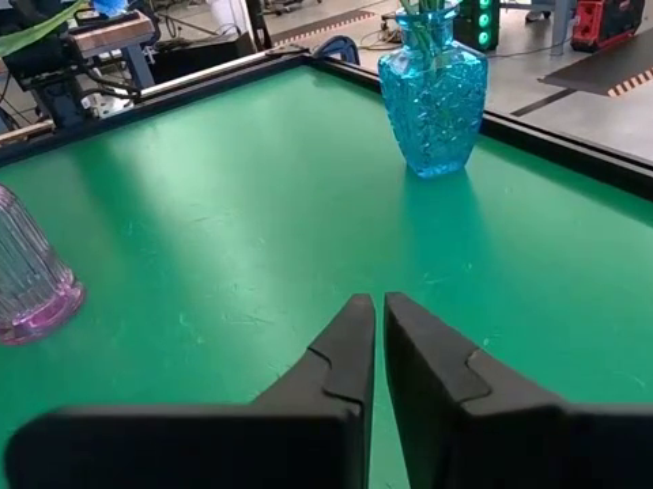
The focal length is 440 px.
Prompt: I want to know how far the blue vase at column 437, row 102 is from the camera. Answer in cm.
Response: 33.9 centimeters or so.

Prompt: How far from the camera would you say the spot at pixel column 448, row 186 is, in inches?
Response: 14.5 inches or so.

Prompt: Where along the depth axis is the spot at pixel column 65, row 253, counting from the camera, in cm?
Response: 39.2 centimeters or so.

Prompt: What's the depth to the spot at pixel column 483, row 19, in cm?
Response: It's 315.8 centimeters away.

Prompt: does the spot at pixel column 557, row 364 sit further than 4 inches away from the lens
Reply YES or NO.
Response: YES

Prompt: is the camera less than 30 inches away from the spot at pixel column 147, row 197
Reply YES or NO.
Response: YES

